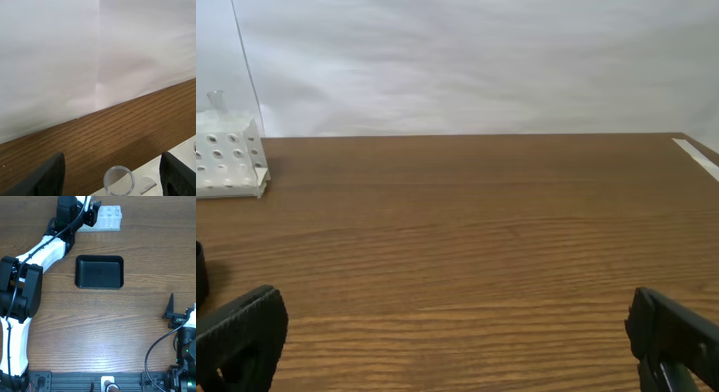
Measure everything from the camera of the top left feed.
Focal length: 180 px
Euclidean distance to the white rack near x=187, y=151 from fingertips: 8.6 centimeters
